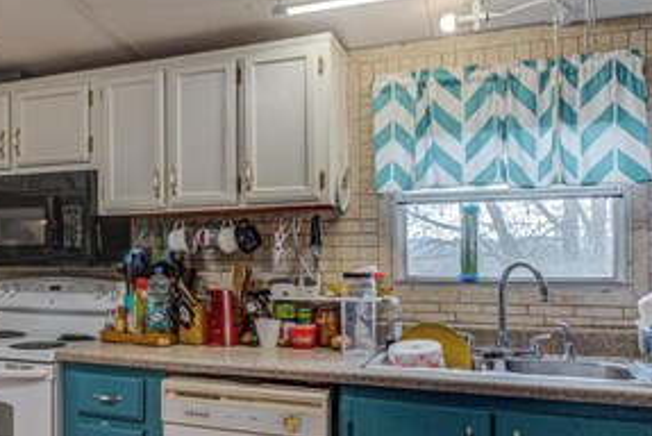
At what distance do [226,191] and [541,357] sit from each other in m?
1.42

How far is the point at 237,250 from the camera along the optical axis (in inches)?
122

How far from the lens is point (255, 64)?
2.89 m

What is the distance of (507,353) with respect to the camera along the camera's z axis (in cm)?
277

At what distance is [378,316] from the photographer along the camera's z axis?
295 centimetres

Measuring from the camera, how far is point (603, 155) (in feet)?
9.37

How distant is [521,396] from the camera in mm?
2189

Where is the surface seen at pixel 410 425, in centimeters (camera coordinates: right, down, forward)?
(25, 68, 226)

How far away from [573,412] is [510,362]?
56cm

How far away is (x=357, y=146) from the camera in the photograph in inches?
125

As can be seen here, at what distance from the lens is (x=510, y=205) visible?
10.1 feet

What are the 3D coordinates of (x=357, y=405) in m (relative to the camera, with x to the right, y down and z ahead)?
(0.09, 0.64, 2.31)

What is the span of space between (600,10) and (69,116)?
7.42 feet

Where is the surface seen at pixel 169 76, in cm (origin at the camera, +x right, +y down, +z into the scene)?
(-72, -64, 297)

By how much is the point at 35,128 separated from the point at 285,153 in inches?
50.1

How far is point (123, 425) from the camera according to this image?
253cm

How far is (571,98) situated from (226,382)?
5.74 feet

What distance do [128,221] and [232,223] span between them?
54 centimetres
